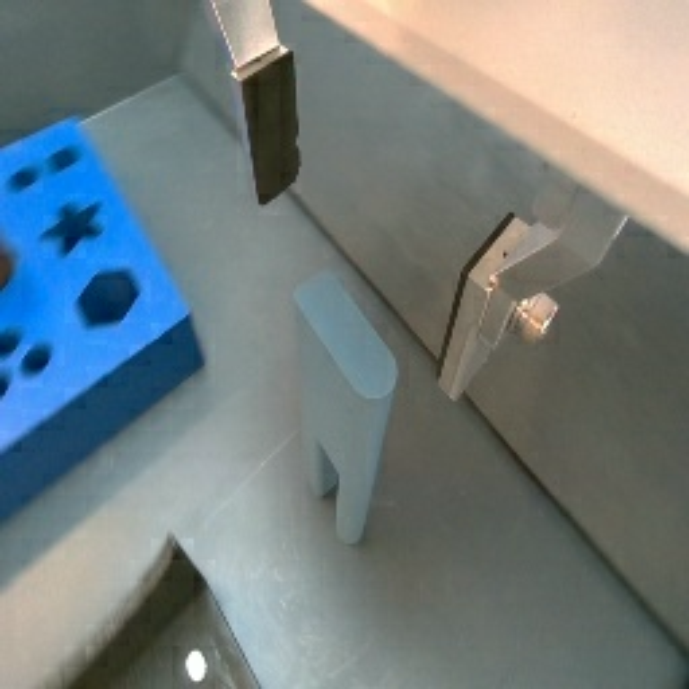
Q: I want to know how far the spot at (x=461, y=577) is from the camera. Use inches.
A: around 10.8 in
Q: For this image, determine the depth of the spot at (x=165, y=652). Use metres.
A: around 0.244 m
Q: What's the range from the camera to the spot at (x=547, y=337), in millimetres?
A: around 292 mm
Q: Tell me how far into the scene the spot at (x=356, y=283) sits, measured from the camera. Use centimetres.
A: around 38.0 cm
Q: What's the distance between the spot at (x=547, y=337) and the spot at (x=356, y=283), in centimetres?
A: around 16.1 cm
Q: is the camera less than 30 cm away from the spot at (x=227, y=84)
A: no
